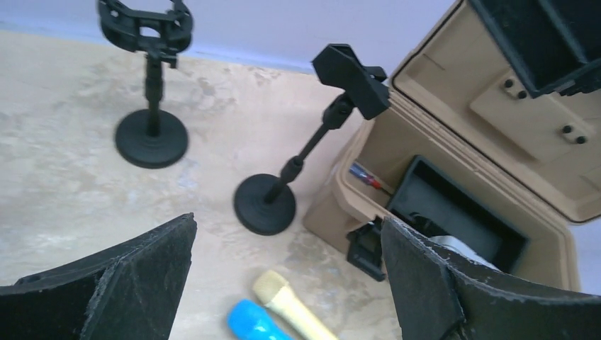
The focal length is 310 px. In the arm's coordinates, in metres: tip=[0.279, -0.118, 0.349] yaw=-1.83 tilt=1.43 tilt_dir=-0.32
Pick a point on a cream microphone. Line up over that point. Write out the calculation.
Cream microphone: at (274, 292)
Where the gripper would land: (204, 317)
Offset right in the picture ~ 0.084 m
Offset up in the picture ~ 0.030 m
Picture right, in the arm's axes = (cos(yaw), sin(yaw)) = (cos(-1.83), sin(-1.83)) = (-0.256, -0.967)
Picture up, in the arm's axes = (-sin(yaw), cos(yaw)) = (0.967, -0.256)
Move = offset right * picture right + offset up * picture up = 0.084 * (-0.256, -0.967) + 0.030 * (0.967, -0.256) = (0.008, -0.089) m
New position = tip + move = (0.279, -0.118) + (0.008, -0.089) = (0.287, -0.207) m
Length of the move = sqrt(0.008**2 + (-0.089)**2) = 0.089 m
Lined up before moving (within 0.02 m)? 0.089 >= 0.02, so no
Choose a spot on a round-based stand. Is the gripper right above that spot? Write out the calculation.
Round-based stand: at (266, 217)
Where the gripper would land: (204, 317)
Offset right in the picture ~ 0.072 m
Offset up in the picture ~ 0.150 m
Picture right, in the arm's axes = (cos(yaw), sin(yaw)) = (cos(-1.83), sin(-1.83)) = (-0.256, -0.967)
Picture up, in the arm's axes = (-sin(yaw), cos(yaw)) = (0.967, -0.256)
Move = offset right * picture right + offset up * picture up = 0.072 * (-0.256, -0.967) + 0.150 * (0.967, -0.256) = (0.127, -0.108) m
New position = tip + move = (0.279, -0.118) + (0.127, -0.108) = (0.406, -0.226) m
Length of the move = sqrt(0.127**2 + (-0.108)**2) = 0.167 m
Lined up (within 0.02 m)? 0.167 >= 0.02, so no
